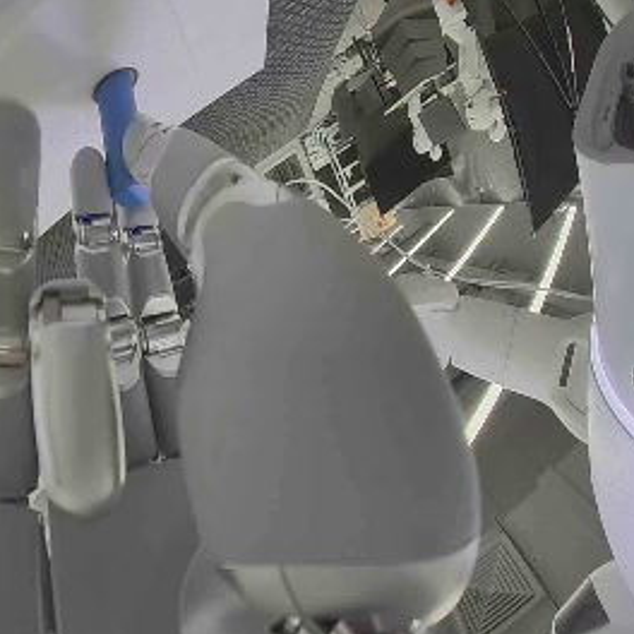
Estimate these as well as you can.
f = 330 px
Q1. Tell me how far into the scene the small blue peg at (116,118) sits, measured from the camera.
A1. It's roughly 9.3 centimetres from the lens.

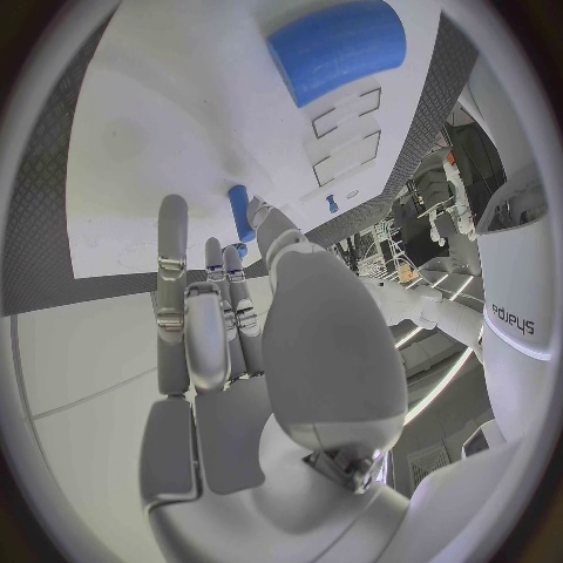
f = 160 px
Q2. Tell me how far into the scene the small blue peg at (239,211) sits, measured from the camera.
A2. It's roughly 12.3 centimetres from the lens.

